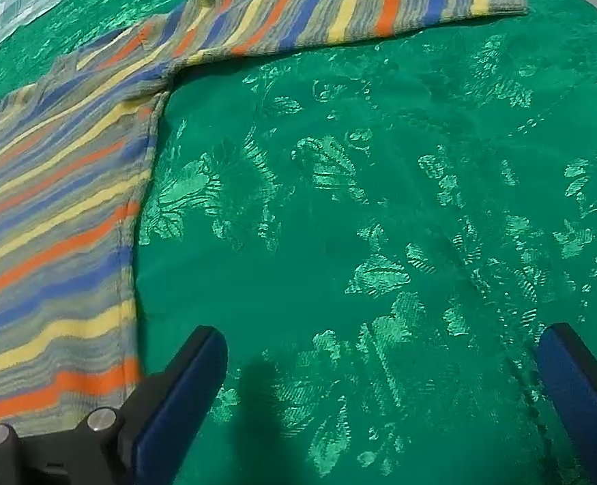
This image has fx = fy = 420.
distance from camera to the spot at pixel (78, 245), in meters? 0.205 meters.
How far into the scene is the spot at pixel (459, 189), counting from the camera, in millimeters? 140 millimeters.
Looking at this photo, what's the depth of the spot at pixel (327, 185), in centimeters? 16.5 centimeters.
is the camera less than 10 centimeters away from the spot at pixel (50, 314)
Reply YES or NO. NO.
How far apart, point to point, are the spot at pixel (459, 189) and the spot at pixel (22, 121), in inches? 16.9 inches.
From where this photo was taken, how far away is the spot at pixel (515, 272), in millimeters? 116 millimeters.
